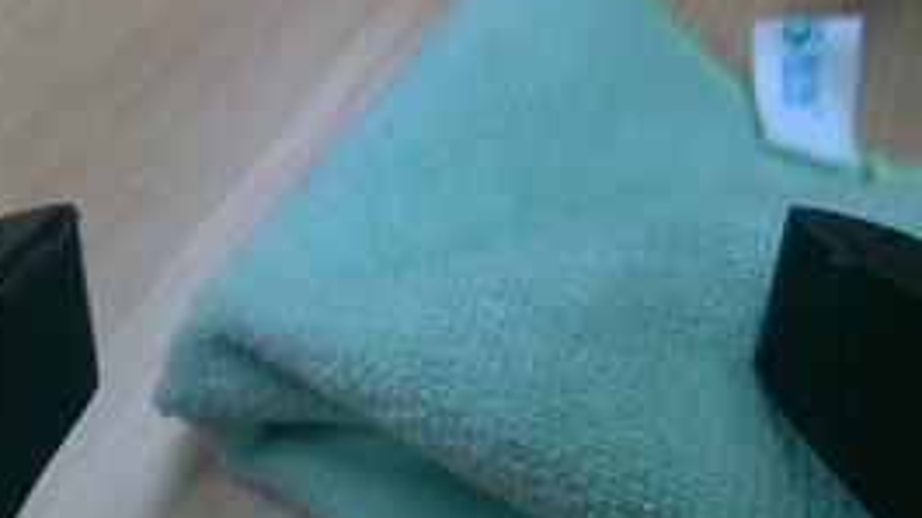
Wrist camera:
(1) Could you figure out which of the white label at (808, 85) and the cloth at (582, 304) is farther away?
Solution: The white label
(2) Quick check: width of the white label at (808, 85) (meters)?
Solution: ~0.021 meters
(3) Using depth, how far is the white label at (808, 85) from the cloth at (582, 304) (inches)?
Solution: ~4.1 inches
